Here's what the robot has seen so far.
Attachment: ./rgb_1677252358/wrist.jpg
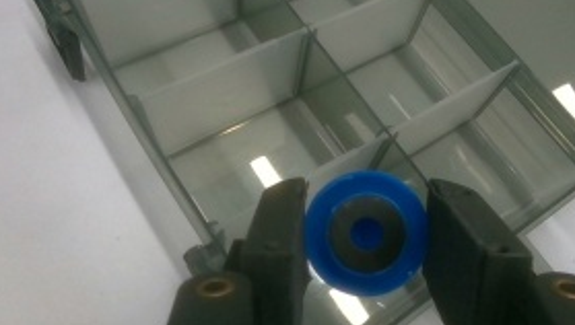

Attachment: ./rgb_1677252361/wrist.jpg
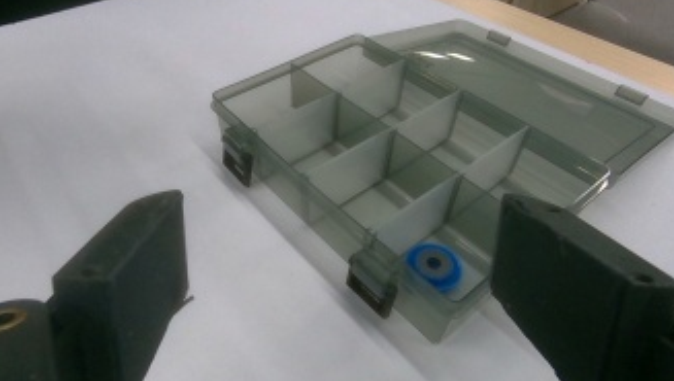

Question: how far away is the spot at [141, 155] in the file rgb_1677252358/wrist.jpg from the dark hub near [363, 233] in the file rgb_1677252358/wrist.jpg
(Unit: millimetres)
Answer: Roughly 117 millimetres

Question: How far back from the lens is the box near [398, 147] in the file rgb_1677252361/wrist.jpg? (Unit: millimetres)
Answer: Roughly 265 millimetres

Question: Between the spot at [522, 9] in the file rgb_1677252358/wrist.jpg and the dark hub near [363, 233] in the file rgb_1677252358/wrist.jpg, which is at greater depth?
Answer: The spot at [522, 9] in the file rgb_1677252358/wrist.jpg

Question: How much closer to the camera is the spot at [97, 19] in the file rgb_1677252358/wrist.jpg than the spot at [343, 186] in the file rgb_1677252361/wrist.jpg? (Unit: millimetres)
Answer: 92 millimetres

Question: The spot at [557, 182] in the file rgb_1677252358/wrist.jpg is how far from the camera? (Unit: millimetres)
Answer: Roughly 183 millimetres

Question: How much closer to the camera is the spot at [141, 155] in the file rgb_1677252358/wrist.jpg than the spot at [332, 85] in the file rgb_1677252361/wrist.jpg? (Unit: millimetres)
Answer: 168 millimetres

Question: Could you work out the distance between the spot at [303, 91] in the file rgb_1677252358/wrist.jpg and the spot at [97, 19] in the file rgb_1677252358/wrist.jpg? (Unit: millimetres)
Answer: Roughly 80 millimetres

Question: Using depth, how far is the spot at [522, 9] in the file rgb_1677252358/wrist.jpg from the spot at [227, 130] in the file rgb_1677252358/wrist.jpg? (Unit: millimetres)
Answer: Roughly 172 millimetres

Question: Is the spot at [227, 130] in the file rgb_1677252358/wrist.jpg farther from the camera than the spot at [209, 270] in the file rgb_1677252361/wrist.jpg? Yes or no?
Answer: No

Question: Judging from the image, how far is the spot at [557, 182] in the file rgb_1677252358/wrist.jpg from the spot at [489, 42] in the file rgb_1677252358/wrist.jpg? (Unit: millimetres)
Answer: Roughly 68 millimetres

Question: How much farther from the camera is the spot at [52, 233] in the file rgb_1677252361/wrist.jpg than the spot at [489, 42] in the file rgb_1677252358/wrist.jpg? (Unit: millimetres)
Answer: 75 millimetres

